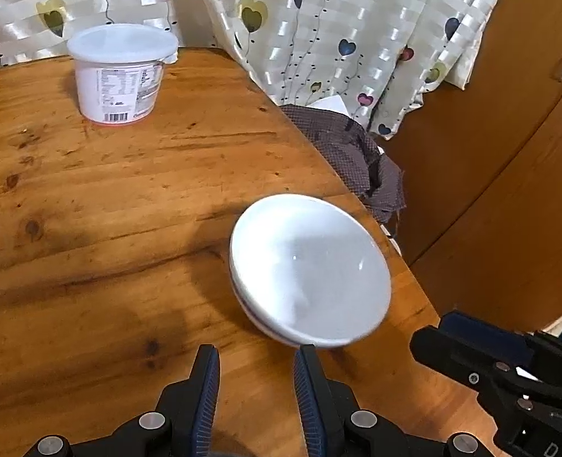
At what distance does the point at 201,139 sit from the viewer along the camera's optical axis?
0.356 m

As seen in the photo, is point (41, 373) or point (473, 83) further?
point (473, 83)

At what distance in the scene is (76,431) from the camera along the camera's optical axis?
0.147 metres

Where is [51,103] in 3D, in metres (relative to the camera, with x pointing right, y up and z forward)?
(-0.266, 0.159, 0.320)

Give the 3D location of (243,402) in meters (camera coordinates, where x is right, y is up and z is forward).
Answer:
(-0.023, -0.112, 0.198)

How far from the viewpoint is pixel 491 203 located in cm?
79.2

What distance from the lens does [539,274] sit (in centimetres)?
70.6

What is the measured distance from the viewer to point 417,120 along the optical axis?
2.976ft

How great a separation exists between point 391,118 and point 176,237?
0.798 metres

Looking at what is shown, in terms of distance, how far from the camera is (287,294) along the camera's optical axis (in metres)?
0.246

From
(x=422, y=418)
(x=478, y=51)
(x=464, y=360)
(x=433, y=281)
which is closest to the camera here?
(x=464, y=360)

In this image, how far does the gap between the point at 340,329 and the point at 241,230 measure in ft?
0.285

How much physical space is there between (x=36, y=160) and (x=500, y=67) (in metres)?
0.968

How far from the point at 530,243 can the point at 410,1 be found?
2.161ft

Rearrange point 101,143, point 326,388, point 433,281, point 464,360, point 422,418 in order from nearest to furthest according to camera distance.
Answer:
1. point 326,388
2. point 464,360
3. point 422,418
4. point 101,143
5. point 433,281

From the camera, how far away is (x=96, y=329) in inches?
7.59

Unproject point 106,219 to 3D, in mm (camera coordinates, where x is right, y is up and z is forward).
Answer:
(-140, 10, 249)

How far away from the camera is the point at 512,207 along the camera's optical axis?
2.438 ft

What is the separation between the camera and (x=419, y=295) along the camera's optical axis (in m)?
0.320

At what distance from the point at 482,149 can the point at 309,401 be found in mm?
914

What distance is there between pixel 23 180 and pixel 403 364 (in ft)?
1.229

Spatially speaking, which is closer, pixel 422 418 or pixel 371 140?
pixel 422 418

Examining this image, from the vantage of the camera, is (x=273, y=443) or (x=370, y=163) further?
(x=370, y=163)
